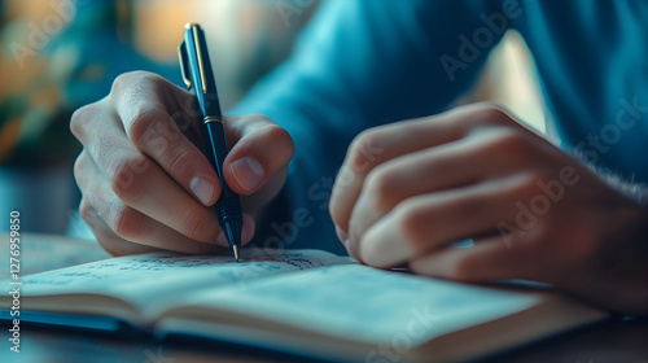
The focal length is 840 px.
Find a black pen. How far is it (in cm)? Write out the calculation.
Pixel: (211, 125)
Opposite edges: (188, 23), (237, 259)
Apparent size = √((237 - 188)² + (259 - 23)²) = 241 px
Real size ≈ 13.0 cm
Depth = focal length × real size / apparent size = 840 × 13.0 / 241 = 45.3 cm
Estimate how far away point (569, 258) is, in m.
0.348
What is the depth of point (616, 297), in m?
0.350
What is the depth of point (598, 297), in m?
0.350
